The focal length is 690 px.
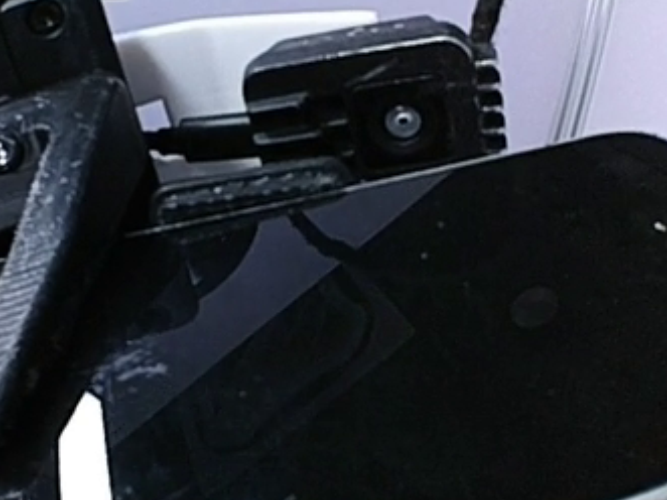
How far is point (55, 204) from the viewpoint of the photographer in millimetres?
98

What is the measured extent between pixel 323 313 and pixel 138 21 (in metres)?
0.617

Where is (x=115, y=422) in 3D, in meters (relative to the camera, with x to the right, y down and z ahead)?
(-0.024, 0.020, 0.073)

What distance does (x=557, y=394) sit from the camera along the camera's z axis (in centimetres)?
6.5

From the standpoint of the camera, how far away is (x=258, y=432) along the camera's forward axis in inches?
2.70

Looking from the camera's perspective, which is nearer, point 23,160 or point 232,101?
point 23,160

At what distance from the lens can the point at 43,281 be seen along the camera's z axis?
8.7cm

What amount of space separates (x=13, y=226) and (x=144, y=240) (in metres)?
0.029

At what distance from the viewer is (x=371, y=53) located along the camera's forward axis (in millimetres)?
132

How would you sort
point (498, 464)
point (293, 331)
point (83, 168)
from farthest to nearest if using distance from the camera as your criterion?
point (83, 168) → point (293, 331) → point (498, 464)

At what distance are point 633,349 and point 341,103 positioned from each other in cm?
8.6

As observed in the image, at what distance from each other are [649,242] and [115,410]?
0.222 feet

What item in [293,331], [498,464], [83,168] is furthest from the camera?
[83,168]

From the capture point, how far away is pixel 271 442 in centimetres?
6.7

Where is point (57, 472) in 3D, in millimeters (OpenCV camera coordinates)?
(-29, 25, 68)

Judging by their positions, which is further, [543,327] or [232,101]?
[232,101]

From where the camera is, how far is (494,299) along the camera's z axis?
7.9 centimetres

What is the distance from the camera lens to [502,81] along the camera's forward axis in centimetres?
81.9

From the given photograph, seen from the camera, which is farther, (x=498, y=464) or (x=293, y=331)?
(x=293, y=331)

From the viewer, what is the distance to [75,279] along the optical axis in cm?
9.3

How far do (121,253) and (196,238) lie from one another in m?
0.013

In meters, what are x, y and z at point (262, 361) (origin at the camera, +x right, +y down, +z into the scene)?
(-0.008, 0.013, 0.078)

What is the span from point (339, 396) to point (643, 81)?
0.826 metres
